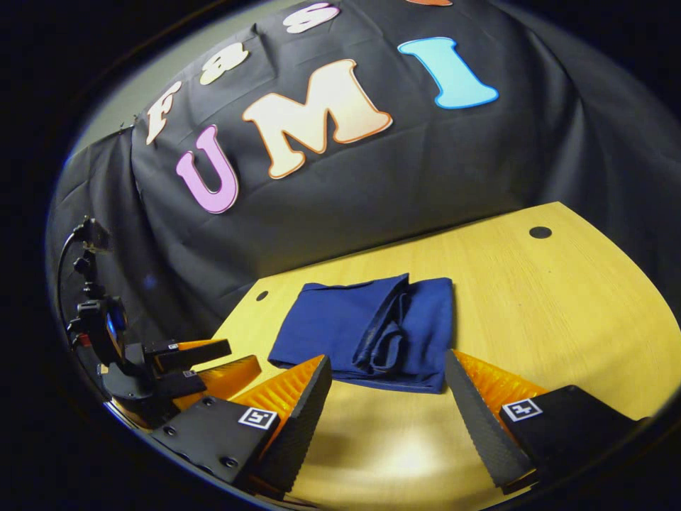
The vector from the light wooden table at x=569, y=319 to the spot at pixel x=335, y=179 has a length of 580 mm.
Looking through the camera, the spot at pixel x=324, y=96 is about 415 mm away.
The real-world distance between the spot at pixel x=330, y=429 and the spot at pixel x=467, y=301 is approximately 314 mm.
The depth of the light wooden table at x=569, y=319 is 179 mm.
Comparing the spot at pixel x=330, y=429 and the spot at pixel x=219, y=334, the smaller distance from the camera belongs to the spot at pixel x=330, y=429.
